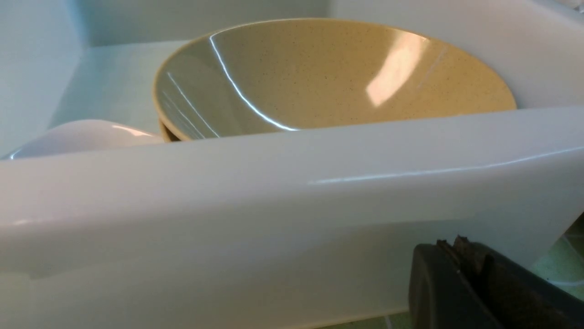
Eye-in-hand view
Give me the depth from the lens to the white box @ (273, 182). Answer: 11.7 cm
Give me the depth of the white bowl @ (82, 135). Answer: 30.1 cm
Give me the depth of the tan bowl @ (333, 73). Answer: 35.3 cm
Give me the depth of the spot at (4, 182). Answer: 10.6 cm
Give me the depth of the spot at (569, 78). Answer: 21.8 cm
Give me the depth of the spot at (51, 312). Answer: 13.0 cm
